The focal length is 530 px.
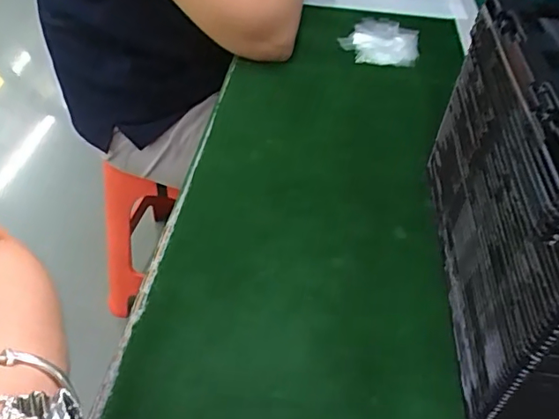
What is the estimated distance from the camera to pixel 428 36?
739mm

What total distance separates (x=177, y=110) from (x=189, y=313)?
52.3 centimetres

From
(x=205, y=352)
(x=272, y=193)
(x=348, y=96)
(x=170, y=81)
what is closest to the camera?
(x=205, y=352)

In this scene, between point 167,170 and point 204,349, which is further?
point 167,170

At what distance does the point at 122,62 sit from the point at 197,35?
0.532 feet

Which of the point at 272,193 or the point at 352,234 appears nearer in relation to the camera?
the point at 352,234

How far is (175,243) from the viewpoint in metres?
0.440

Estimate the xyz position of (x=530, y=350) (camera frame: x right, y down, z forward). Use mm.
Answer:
(131, 74, 277)

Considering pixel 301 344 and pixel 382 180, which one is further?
pixel 382 180

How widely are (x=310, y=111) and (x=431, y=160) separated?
0.148 meters

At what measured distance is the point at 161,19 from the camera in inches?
27.56

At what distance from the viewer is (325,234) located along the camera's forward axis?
0.451 metres

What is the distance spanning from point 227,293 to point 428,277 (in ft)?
0.522

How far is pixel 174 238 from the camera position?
1.460ft

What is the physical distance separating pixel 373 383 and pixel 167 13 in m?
0.537

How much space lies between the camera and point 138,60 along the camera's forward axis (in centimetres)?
78.3

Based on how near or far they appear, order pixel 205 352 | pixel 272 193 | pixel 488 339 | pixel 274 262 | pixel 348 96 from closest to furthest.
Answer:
pixel 488 339, pixel 205 352, pixel 274 262, pixel 272 193, pixel 348 96

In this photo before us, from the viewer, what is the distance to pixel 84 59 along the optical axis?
2.638 ft

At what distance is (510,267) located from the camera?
30.4cm

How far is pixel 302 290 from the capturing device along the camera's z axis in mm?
410

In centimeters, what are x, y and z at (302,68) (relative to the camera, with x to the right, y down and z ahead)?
(2.9, -17.7, 66.4)

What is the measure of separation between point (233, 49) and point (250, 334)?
41.6 cm

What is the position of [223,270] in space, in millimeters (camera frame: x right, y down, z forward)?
(-44, 48, 418)
